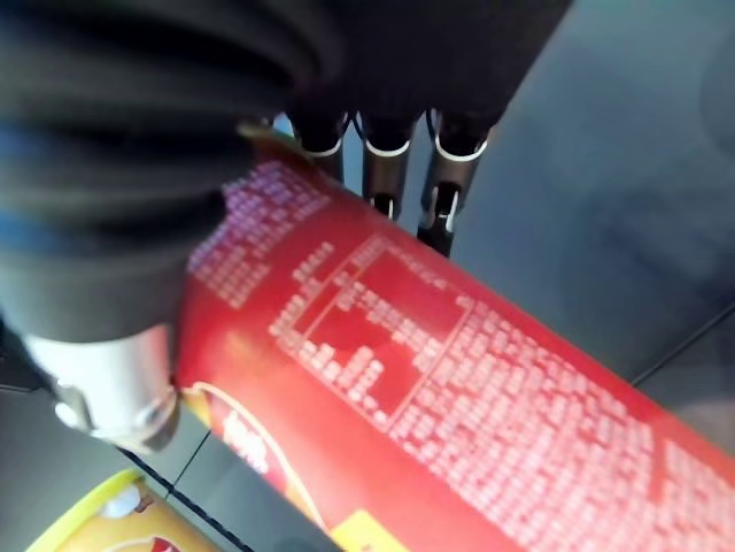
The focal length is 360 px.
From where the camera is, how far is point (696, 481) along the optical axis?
74 millimetres

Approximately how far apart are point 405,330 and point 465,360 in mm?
14

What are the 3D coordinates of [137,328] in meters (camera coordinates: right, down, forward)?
(-0.037, 0.006, 0.063)

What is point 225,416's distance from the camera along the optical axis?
81 mm

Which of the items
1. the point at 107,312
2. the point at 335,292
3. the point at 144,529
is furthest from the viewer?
the point at 144,529

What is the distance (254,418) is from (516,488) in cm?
5.4

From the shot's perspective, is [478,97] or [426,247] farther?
[426,247]

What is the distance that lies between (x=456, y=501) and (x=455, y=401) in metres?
0.018

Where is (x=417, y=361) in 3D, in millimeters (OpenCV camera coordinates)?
(14, 14, 76)

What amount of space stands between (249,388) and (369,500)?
33 mm

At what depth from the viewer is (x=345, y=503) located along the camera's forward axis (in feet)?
0.238

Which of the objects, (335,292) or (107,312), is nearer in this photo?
(107,312)

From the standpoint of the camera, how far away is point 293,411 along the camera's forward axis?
75 mm

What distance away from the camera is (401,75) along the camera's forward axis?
6.7 centimetres

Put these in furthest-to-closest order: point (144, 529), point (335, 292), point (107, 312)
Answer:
1. point (144, 529)
2. point (335, 292)
3. point (107, 312)

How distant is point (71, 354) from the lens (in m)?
0.062

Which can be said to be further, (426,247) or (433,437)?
(426,247)

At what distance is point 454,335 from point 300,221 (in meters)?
0.044

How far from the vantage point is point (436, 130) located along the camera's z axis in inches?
3.95

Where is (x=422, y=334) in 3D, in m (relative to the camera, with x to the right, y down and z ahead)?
(0.016, 0.009, 0.078)

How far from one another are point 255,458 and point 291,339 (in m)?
0.028

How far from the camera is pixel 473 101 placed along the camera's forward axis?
0.241ft

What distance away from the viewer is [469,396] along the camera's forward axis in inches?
2.94
